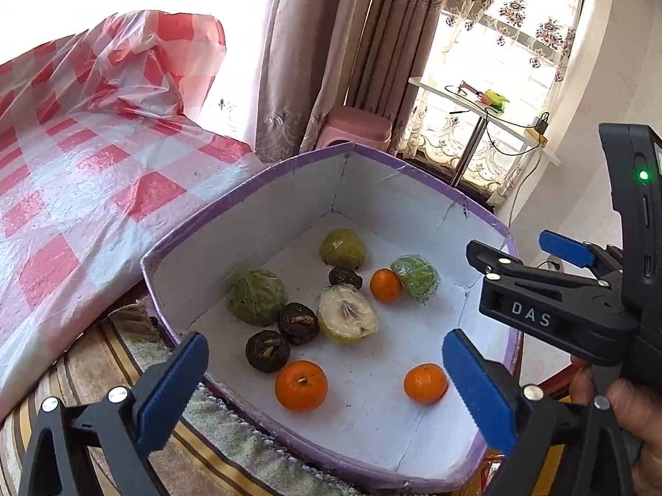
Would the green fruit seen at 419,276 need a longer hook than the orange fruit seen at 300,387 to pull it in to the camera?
yes
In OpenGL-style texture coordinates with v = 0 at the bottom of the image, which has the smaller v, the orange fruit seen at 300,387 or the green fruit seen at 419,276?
the orange fruit
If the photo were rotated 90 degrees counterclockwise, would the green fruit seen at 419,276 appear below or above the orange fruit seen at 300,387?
above
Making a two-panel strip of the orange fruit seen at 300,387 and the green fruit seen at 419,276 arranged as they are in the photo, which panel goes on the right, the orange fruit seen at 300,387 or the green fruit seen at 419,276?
the green fruit
